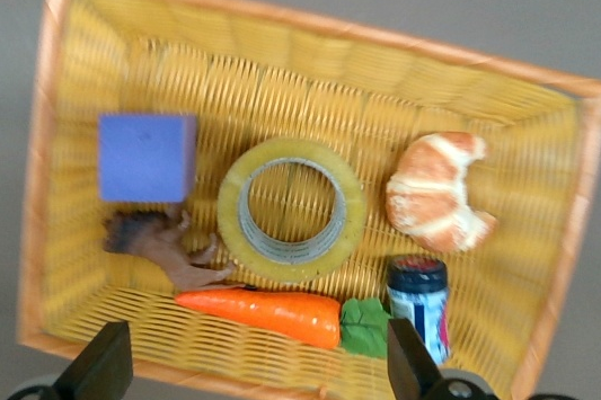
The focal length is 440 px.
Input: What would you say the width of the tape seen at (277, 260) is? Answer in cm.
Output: About 11.0 cm.
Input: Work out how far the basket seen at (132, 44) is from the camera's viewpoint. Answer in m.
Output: The depth is 0.347 m.
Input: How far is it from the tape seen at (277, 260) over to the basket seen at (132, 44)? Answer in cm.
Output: Roughly 20.6 cm in a straight line.
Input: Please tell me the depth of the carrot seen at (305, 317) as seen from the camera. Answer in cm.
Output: Its depth is about 35.3 cm.
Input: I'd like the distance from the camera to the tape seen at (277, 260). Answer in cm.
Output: It's roughly 33.1 cm from the lens.
